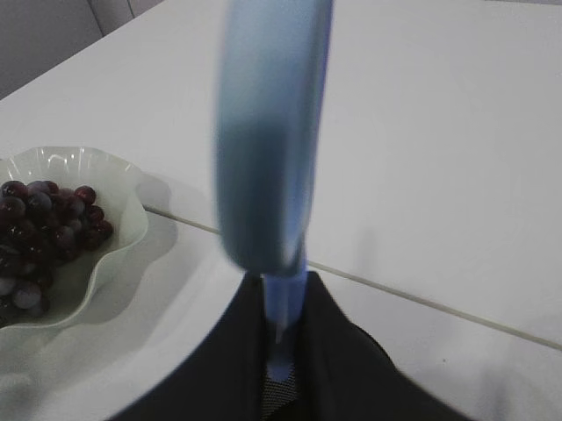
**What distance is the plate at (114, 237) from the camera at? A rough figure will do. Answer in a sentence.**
Seen from the camera, the plate at (114, 237) lies at a depth of 39 cm.

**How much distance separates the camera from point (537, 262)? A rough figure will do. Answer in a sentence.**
Point (537, 262) is at a depth of 32 cm.

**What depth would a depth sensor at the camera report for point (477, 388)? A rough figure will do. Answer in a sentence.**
From where the picture was taken, point (477, 388) is about 26 cm away.

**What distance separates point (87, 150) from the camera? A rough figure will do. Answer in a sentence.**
In this image, the depth of point (87, 150) is roughly 41 cm.

